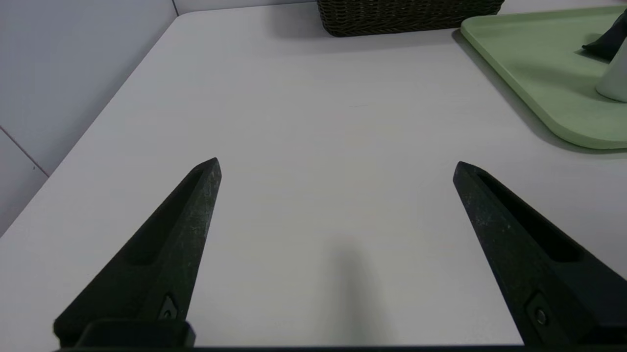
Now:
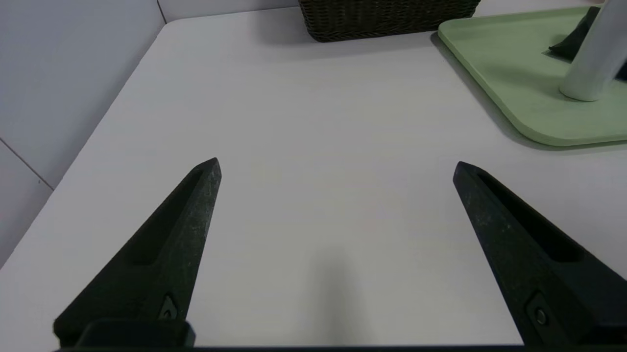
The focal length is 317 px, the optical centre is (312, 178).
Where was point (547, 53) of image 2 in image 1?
[581, 52]
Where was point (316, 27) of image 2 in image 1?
[332, 20]
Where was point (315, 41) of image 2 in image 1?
[331, 35]
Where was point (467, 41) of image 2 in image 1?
[492, 39]
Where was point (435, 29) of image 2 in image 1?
[457, 26]
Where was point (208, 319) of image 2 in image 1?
[204, 325]
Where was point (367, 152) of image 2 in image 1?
[385, 149]
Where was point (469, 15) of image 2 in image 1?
[494, 12]
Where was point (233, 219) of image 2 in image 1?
[237, 216]
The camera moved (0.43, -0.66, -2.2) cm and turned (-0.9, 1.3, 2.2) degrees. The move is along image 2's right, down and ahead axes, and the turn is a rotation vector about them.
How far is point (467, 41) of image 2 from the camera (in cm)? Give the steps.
In image 1: (492, 39)
Lens distortion: small
Without the rotation = (492, 39) rotated by (0.9, -1.3, -2.2) degrees = (478, 28)
Shift in y = 28 - 41 = -13 px
Pixels from centre = 28 - 178 = -150 px
Depth = (focal length * move down - pixels from centre * move ahead) / shift = (317 * (-0.66) - (-150) * (-2.2)) / (-13) = (-209.22 - 330) / (-13) = -539.22 / (-13) = 41.5 cm
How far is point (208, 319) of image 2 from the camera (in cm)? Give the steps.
In image 1: (204, 325)
Lens distortion: small
Without the rotation = (204, 325) rotated by (0.9, -1.3, -2.2) degrees = (202, 324)
Shift in x = 202 - 208 = -6 px, too small to triangulate
Depth by eye ≈ 19.7 cm
